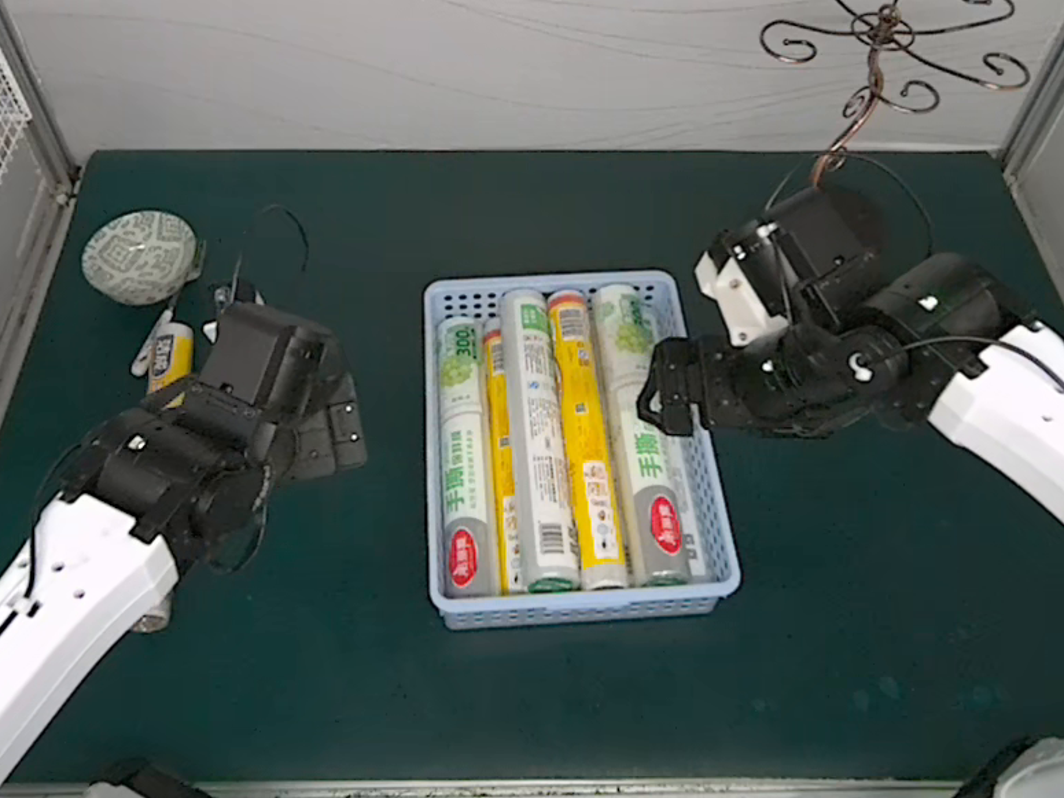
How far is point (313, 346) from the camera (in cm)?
60.5
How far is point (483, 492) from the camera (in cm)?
91.1
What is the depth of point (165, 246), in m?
1.12
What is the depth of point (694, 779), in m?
0.81
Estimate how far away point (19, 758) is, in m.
0.46
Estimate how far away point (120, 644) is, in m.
0.50
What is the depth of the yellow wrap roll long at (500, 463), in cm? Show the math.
Actual size ~ 26.4 cm
Edges: (492, 329), (509, 597)
Size in pixels = sqrt((509 - 492)**2 + (597 - 329)**2) = 269 px
Focal length ~ 1000 px
Depth = focal length * actual size / size in pixels = 1000 * 26.4 / 269 = 98.1 cm
